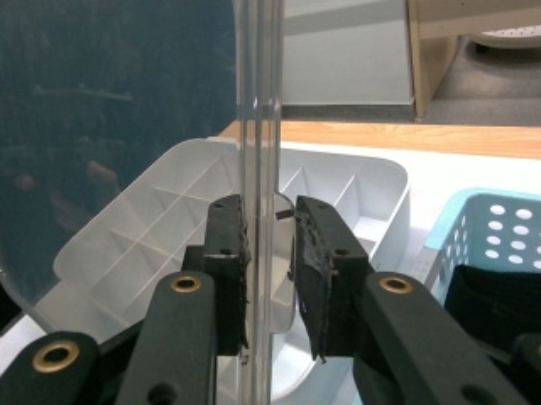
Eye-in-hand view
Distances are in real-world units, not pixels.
the point at (322, 103) to the point at (453, 176) dist = 1.36 meters
larger camera distance the point at (322, 103) or the point at (453, 188) = the point at (322, 103)
proximity winner the point at (491, 95) vs the point at (486, 54) = the point at (491, 95)
the point at (486, 54) ↔ the point at (408, 78) distance = 0.56 meters
camera range to the point at (408, 78) = 1.44 meters
the point at (453, 176) camera distance = 0.41 meters
